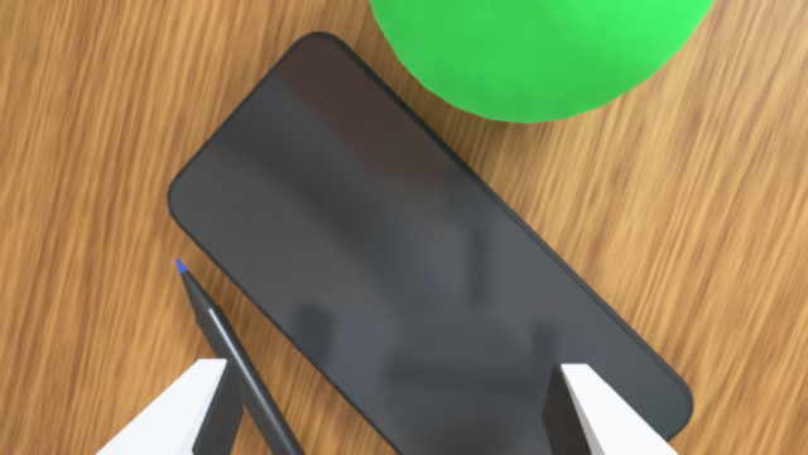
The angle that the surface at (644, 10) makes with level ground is 50 degrees.
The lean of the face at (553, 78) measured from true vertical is 27 degrees.
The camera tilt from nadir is 8 degrees.
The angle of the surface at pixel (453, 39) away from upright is 38 degrees.
